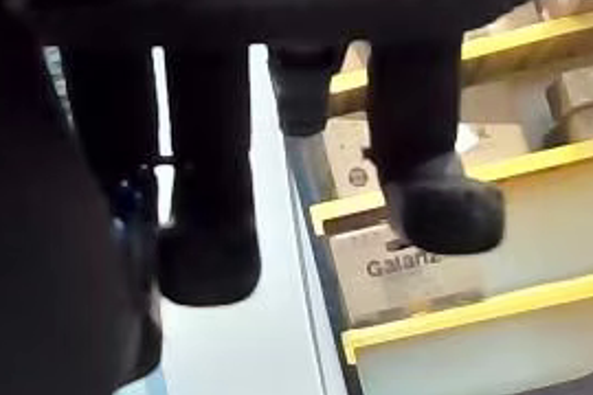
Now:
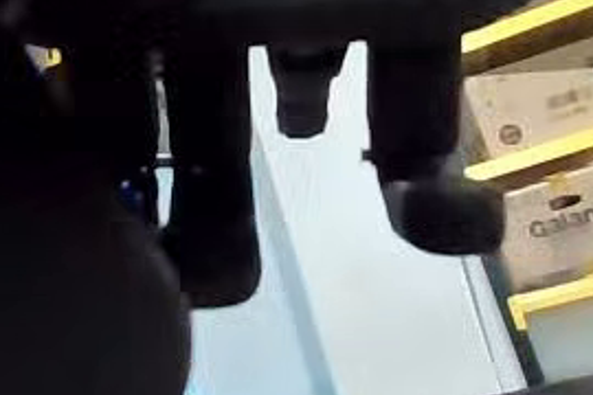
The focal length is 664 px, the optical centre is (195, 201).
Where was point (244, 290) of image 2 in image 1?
on the gripper
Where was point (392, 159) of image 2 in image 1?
on the gripper
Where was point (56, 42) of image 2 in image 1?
on the gripper
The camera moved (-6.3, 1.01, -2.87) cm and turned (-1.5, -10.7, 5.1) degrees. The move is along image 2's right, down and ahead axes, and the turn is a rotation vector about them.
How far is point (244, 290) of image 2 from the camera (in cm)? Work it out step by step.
Same point in image 1: it moves with the camera, so can't triangulate
Estimated depth ≈ 11.3 cm
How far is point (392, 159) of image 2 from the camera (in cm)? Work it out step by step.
Same point in image 1: it moves with the camera, so can't triangulate
Estimated depth ≈ 12.2 cm
